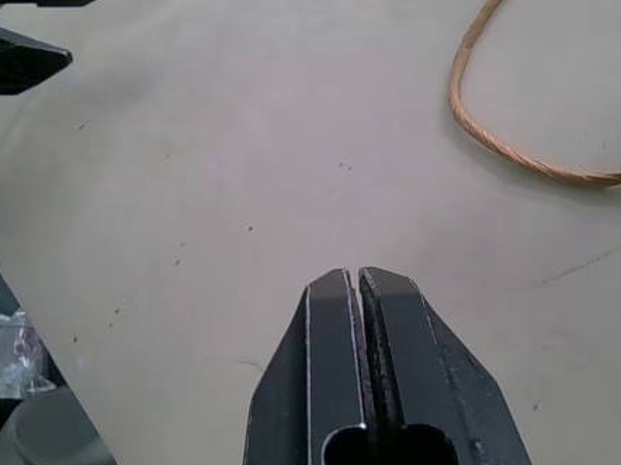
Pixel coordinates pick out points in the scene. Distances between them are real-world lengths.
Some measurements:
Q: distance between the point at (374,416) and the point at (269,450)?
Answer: 0.013 m.
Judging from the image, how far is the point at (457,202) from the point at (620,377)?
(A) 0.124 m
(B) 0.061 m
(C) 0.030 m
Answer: (B) 0.061 m
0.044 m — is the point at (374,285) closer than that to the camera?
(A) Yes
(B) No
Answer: (B) No
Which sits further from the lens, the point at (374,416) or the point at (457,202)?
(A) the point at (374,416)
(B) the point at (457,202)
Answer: (B) the point at (457,202)
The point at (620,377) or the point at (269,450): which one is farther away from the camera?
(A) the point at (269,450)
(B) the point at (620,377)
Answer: (B) the point at (620,377)
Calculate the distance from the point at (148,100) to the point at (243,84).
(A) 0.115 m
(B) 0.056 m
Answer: (B) 0.056 m
